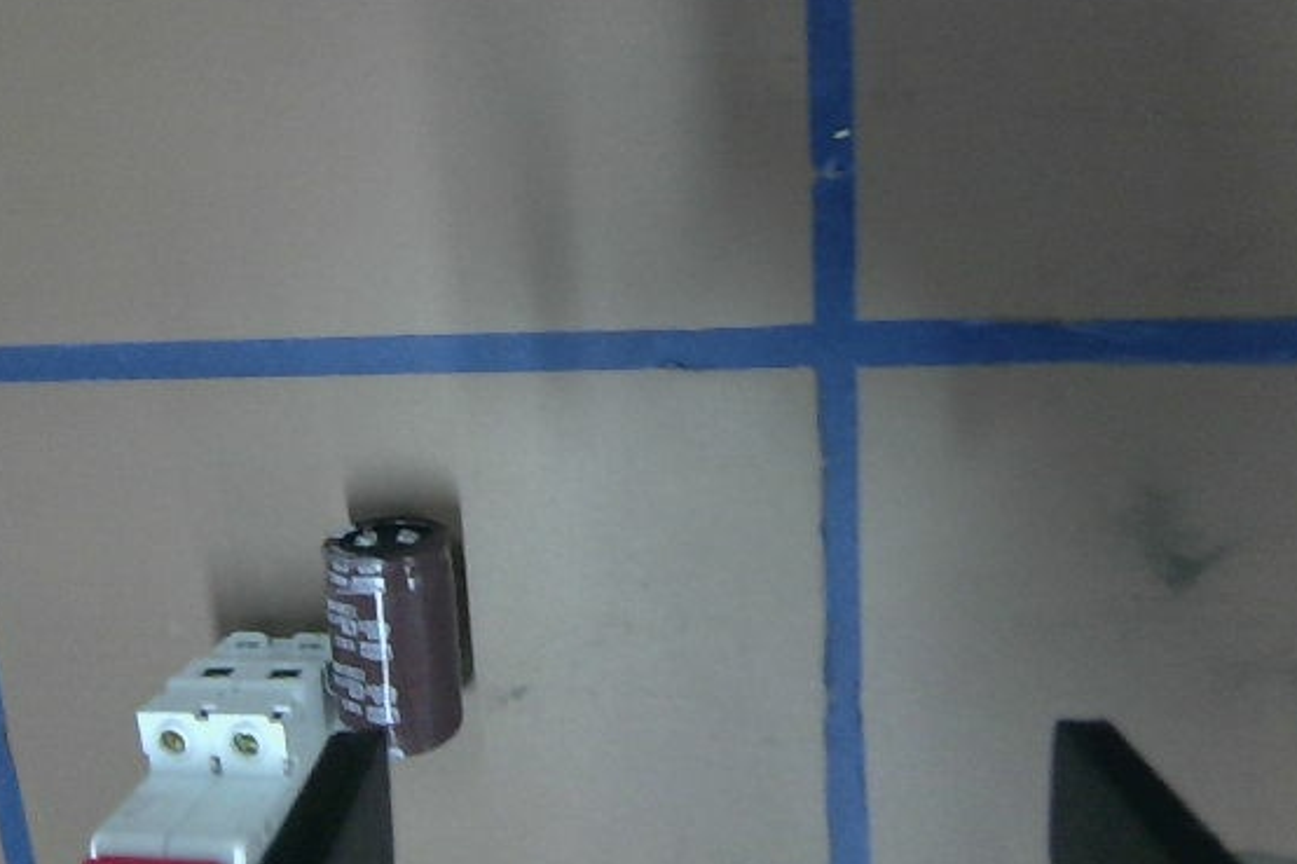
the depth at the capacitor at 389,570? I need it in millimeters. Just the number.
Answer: 266
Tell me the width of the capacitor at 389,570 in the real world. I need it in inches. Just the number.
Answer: 1.2
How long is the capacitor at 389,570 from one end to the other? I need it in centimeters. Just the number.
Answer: 5.9
